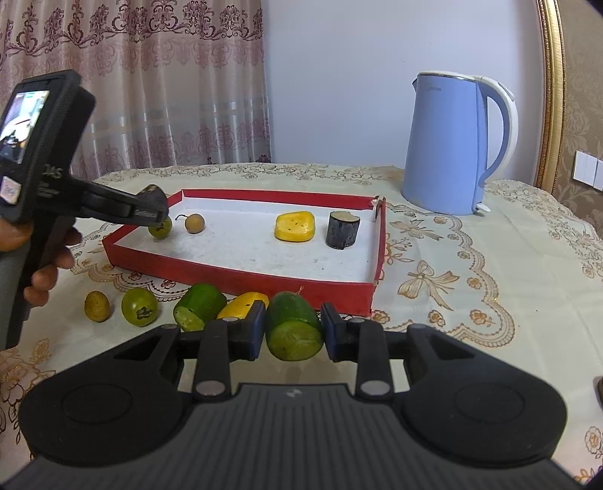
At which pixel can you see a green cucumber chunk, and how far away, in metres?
[294, 326], 0.114 metres

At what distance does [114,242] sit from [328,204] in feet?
0.954

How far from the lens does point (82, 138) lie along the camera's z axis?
784 millimetres

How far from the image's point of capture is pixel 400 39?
0.832 metres

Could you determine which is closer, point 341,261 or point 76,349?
point 76,349

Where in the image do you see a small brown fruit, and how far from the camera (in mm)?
(97,306), 206 mm

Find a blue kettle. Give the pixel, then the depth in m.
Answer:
[452,143], 0.365 m

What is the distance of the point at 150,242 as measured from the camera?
34.7 centimetres

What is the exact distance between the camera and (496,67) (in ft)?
2.113

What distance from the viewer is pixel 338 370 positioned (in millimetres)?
180

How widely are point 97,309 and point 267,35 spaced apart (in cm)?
142.6

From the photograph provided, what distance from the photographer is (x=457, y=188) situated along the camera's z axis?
387 mm

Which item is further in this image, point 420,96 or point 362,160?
point 362,160

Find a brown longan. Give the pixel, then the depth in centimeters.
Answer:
[195,222], 35.3 centimeters

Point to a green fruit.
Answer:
(160,228)

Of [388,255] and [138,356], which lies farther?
[388,255]

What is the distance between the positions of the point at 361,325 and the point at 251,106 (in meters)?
1.424

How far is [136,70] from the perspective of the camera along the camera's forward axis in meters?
0.845

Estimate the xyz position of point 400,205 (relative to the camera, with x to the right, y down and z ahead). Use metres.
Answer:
(0.175, -0.053, 0.432)

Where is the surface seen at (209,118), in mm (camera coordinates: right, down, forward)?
(-381, -551, 1164)

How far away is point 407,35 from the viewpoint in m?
0.807

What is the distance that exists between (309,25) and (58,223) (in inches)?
51.58
